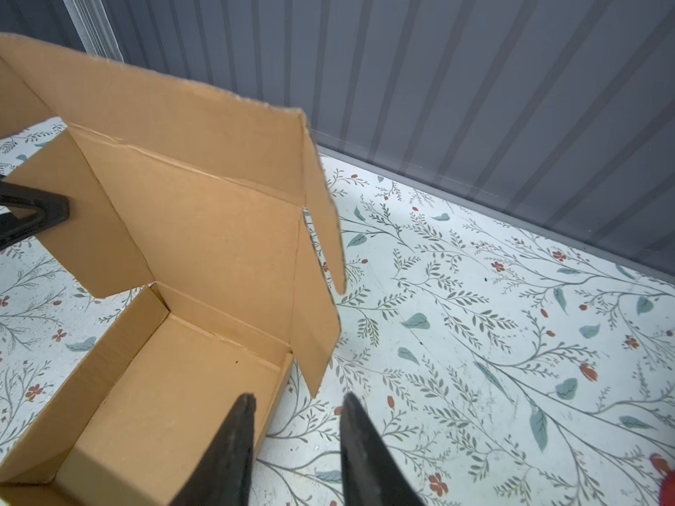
Question: Camera distance of the surface at (89,243)? (in centimeters) No need to be exact.
Answer: 18 centimetres

Question: The surface at (616,455) or the surface at (490,219), farther from camera?
Answer: the surface at (490,219)

Question: depth from camera for the surface at (298,134)
(in centimeters) No need to be exact.
Answer: 9 centimetres

Question: Say whether the surface at (170,39) sits closer to the lens than the surface at (1,272) does.
Answer: nope

